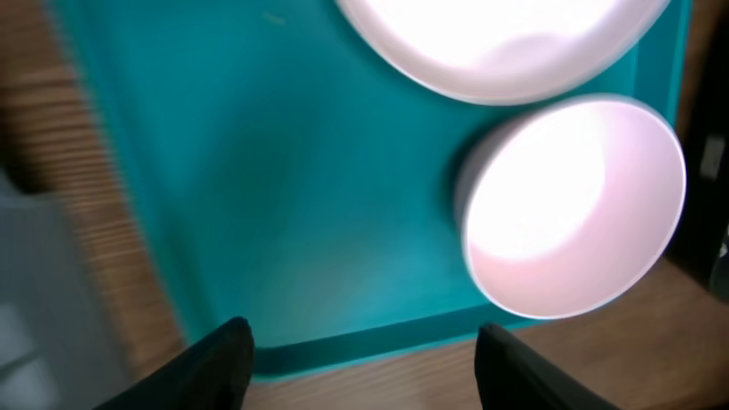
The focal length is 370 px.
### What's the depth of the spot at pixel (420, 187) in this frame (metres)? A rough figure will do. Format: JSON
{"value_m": 0.22}

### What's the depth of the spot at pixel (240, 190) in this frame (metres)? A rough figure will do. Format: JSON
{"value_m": 0.21}

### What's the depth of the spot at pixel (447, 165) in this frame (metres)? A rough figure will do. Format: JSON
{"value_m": 0.22}

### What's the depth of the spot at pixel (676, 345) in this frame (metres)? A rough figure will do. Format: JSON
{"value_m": 0.30}

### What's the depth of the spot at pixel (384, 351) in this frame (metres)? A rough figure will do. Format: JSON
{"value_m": 0.24}

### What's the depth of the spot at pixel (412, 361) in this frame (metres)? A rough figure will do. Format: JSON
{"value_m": 0.27}

